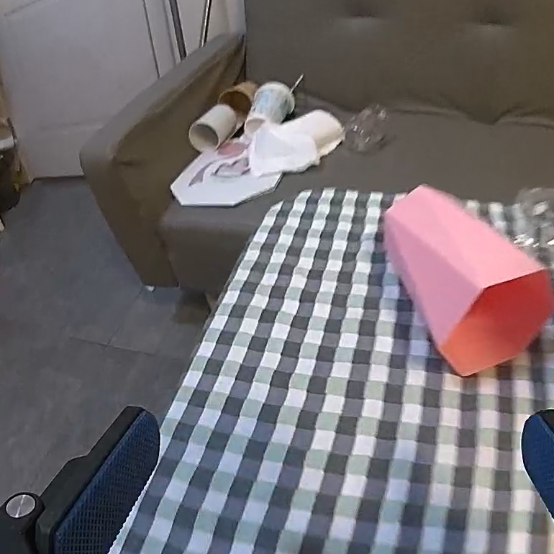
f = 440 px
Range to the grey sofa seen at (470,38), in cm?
~85.2 cm
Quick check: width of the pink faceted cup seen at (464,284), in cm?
~5.8 cm
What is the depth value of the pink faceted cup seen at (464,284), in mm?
~189 mm
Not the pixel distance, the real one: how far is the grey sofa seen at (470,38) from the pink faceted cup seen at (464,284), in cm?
~89.6 cm
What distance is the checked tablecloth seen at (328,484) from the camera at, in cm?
~18.0 cm
